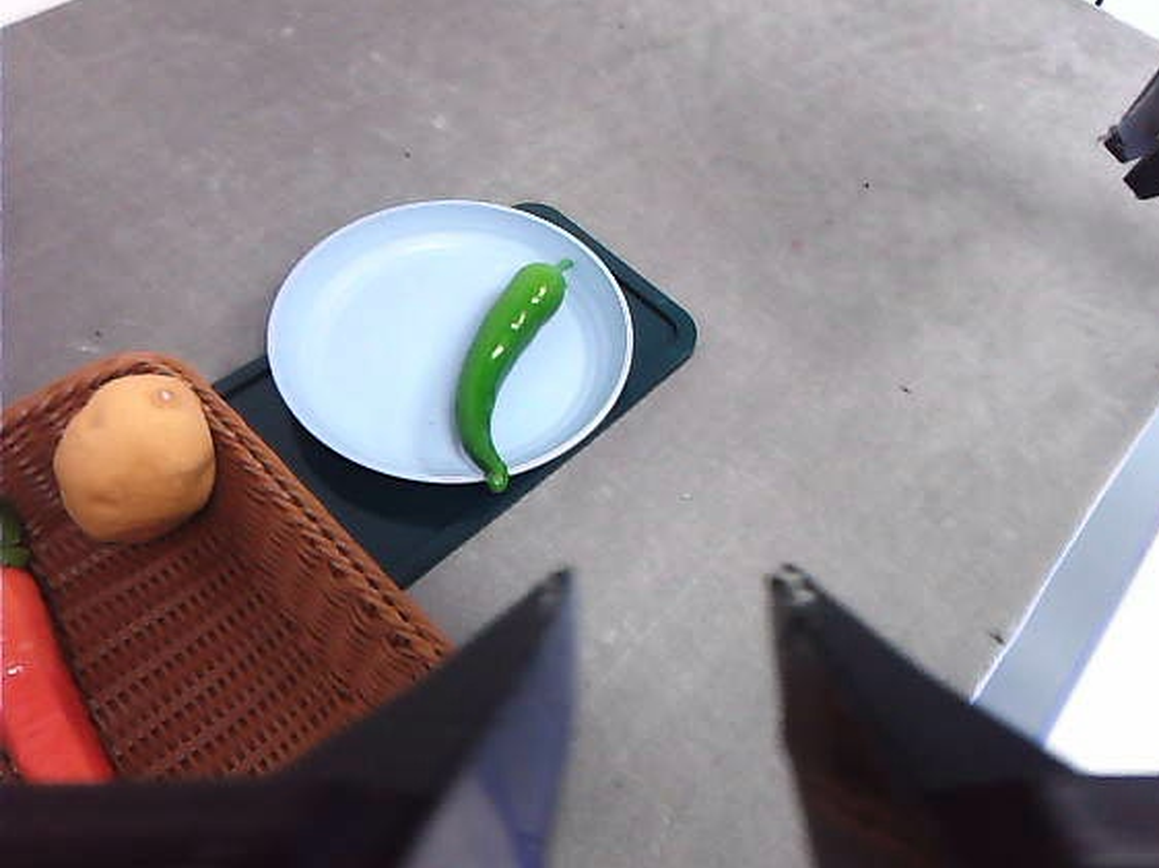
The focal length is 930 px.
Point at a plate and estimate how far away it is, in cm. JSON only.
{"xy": [378, 314], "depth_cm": 56.1}
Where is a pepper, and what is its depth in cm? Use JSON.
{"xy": [524, 306], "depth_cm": 54.6}
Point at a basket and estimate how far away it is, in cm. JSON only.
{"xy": [240, 636], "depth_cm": 43.1}
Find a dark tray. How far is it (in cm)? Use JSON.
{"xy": [409, 522], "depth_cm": 48.8}
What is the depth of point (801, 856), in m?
0.43
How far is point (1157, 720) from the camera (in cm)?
48.1
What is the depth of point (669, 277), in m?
0.61
